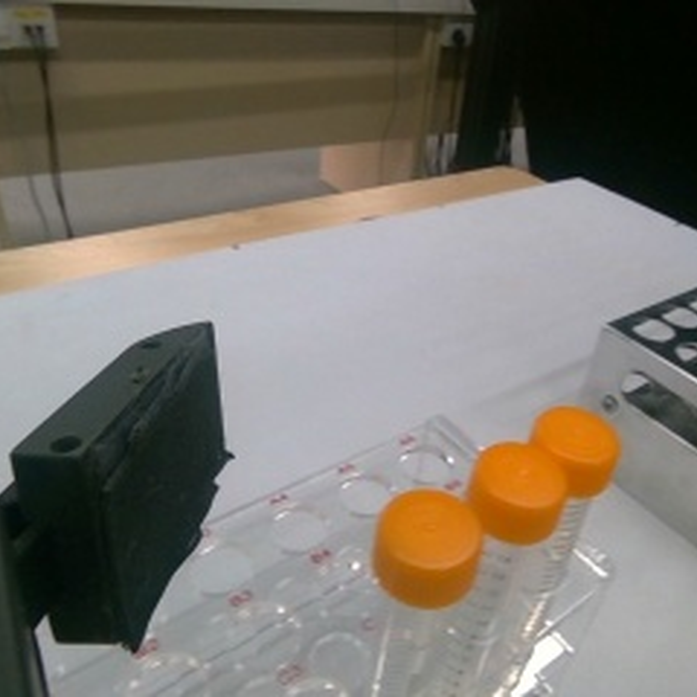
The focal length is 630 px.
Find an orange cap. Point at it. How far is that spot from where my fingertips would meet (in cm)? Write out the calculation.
Where the fingertips would meet: pixel (456, 359), depth: about 11.2 cm
Orange cap: pixel (428, 530), depth: about 11.9 cm
Forward = object depth - fingertip depth = 11.9 - 11.2 = 0.7 cm
Right of the fingertips: about -0.5 cm
Down from the fingertips: about 3.2 cm
Straight-line distance = sqrt(forward^2 + right^2 + down^2) = sqrt(0.7^2 + (-0.5)^2 + 3.2^2) = 3.3 cm
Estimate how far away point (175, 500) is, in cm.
8.0
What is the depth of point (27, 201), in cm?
147.2
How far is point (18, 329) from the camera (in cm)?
35.9
